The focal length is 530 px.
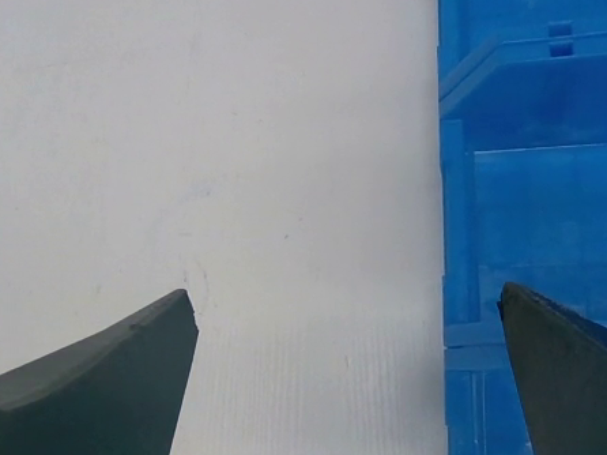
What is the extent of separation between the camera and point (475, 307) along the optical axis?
0.989ft

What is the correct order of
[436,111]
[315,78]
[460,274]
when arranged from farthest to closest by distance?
[315,78] > [436,111] > [460,274]

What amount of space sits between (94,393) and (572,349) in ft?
0.29

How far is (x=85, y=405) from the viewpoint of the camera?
0.09 m

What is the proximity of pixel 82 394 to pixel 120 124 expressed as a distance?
420 mm

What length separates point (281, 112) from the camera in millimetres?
428

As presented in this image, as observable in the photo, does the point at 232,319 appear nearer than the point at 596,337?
No

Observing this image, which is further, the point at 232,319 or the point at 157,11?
the point at 157,11

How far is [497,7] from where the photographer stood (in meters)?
0.39

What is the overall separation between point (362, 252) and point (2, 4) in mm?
458

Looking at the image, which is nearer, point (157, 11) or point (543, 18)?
point (543, 18)

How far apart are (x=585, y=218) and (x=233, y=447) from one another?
284 millimetres

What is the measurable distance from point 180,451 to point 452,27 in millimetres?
346

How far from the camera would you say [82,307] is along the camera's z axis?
17.23 inches

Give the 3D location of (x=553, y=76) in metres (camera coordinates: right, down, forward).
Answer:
(0.133, -0.080, 0.272)

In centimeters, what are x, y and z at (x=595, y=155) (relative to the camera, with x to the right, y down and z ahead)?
(19.6, -4.8, 33.9)

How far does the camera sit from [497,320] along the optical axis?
0.25m

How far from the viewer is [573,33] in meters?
0.26

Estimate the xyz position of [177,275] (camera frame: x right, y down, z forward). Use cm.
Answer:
(-9.6, 3.7, 41.8)

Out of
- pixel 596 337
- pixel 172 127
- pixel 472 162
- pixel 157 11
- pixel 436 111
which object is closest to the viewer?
pixel 596 337

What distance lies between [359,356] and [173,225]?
18.2 cm

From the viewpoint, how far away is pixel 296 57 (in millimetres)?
437

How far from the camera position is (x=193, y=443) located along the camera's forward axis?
380 millimetres
